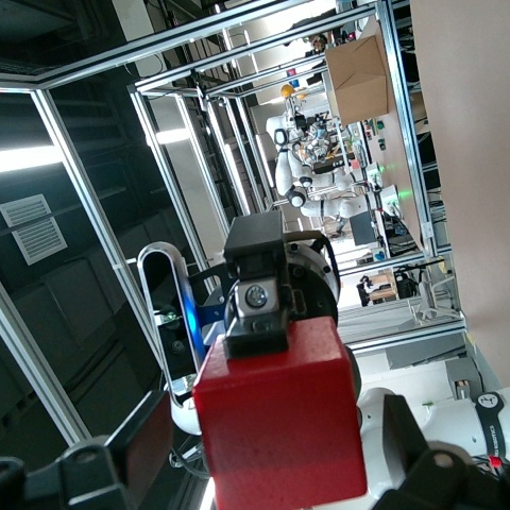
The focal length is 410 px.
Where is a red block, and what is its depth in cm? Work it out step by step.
Pixel: (278, 420)
Edge pixels: (203, 434), (355, 403)
Size in the image = √((355 − 203)² + (434 − 403)²) = 155 px
Physical size ≈ 5.9 cm
Distance = focal length × physical size ÷ size in the image = 410 × 5.9 ÷ 155 = 15.6 cm
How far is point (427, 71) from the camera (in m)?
1.142
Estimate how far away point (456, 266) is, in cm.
139.7
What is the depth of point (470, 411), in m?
0.818
